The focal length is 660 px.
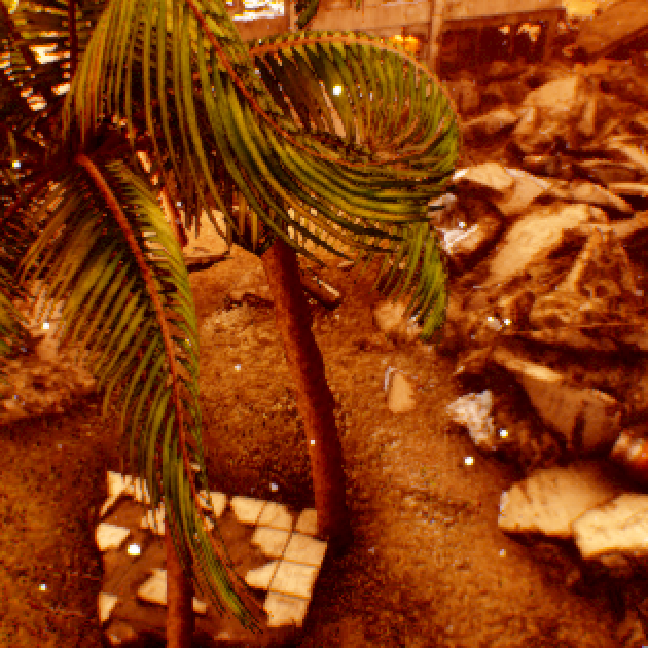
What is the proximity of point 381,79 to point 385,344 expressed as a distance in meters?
10.1

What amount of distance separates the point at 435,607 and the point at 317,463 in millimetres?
2461

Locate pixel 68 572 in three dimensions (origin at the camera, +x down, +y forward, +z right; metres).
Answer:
(3.34, 9.20, -3.50)

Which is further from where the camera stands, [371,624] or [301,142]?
[371,624]

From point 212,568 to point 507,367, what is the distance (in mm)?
9398

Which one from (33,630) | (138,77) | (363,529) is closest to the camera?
(138,77)

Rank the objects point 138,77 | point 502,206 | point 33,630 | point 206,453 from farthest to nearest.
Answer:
point 502,206, point 206,453, point 33,630, point 138,77

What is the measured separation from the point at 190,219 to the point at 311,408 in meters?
4.92

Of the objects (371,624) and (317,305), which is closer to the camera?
(371,624)

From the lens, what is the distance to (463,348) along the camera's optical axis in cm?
1311

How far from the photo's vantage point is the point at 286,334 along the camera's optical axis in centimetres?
718

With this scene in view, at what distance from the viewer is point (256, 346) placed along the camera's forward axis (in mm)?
13717

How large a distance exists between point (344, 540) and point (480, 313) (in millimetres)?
5450

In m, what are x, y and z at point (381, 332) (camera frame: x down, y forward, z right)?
(0.10, 13.99, 1.18)

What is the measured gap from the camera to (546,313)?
40.0ft

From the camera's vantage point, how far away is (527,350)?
1191 cm

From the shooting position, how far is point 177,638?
7.30 metres

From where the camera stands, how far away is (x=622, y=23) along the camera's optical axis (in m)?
24.8

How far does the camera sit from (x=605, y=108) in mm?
19617

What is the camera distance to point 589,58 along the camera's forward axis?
79.6 ft

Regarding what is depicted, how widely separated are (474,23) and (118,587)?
20.7m

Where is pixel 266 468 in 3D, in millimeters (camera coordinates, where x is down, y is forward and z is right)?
(2364, 11361, -1002)

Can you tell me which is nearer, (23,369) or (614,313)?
(614,313)
